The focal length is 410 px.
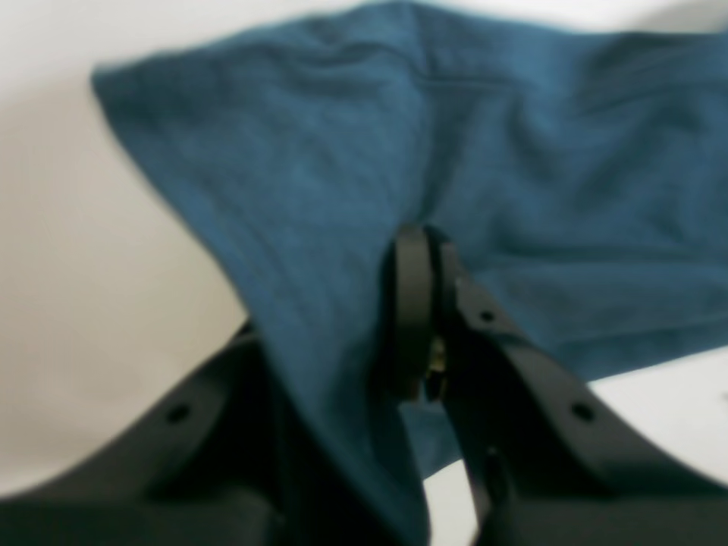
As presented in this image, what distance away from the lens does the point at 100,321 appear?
17.6cm

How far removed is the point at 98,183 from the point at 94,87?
1.36 inches

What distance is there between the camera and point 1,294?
173mm

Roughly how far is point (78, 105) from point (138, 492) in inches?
6.33

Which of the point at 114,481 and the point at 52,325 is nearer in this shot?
the point at 114,481

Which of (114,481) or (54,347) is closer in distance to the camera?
(114,481)

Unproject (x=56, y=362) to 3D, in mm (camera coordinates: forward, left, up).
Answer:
(179, 129, -38)

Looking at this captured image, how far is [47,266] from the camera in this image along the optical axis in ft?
0.561

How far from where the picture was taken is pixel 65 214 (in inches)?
6.57

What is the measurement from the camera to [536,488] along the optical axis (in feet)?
0.196

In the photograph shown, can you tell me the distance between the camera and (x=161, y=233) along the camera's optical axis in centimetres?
16.8

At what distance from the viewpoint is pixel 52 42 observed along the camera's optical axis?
15.4 cm

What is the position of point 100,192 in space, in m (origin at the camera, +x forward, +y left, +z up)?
(0.165, 0.102, 0.031)

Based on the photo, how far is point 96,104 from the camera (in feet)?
0.518

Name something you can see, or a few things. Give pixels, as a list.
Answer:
- T-shirt [318, 174]

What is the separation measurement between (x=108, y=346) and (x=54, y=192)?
64mm

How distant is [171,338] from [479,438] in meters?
0.141
